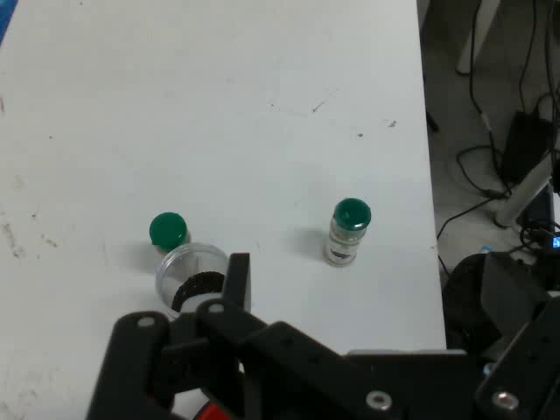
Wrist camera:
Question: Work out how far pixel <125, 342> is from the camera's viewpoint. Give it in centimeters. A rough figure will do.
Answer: 12cm from the camera.

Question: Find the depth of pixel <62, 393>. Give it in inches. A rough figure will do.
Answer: 21in from the camera.

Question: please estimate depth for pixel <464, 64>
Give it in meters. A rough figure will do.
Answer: Maybe 1.41m.

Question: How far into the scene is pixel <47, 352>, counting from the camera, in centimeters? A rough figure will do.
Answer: Roughly 56cm from the viewpoint.

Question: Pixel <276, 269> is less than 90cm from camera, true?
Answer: Yep.

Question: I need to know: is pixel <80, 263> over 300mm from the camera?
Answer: Yep.

